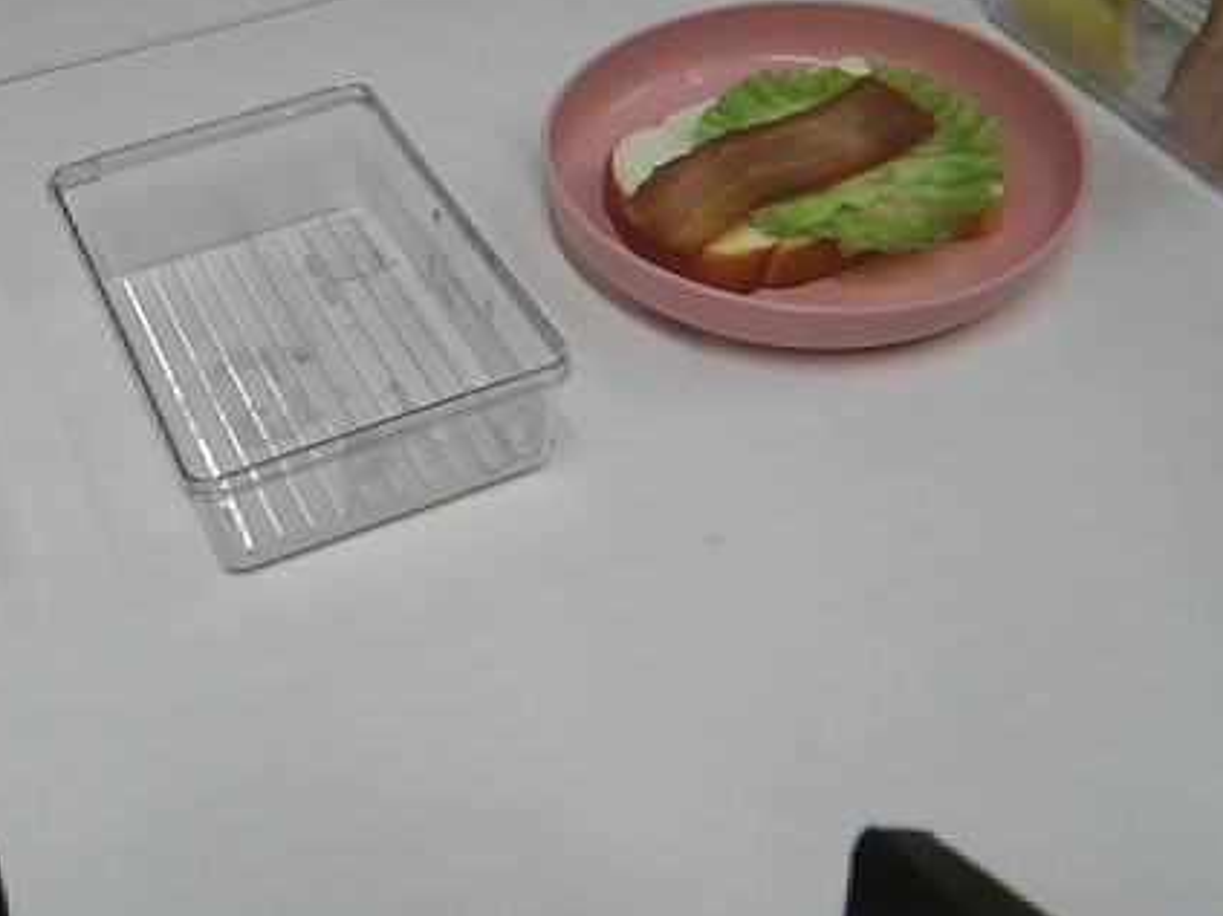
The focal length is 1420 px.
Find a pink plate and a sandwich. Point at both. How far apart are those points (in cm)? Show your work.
Pink plate: at (677, 62), depth ≈ 62.9 cm
Sandwich: at (787, 177), depth ≈ 54.2 cm
Difference in the image plane ≈ 7.8 cm
Depth difference = 62.9 - 54.2 = 8.7 cm
Straight-line distance = sqrt(difference in the image plane^2 + depth difference^2) = sqrt(7.8^2 + 8.7^2) = 11.7 cm
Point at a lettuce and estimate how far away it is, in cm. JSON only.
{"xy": [897, 206], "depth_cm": 54.0}
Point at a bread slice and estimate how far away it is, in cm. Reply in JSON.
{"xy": [744, 261], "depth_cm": 53.4}
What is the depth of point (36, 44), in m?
0.700
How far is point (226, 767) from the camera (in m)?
0.423
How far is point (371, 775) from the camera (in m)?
0.418
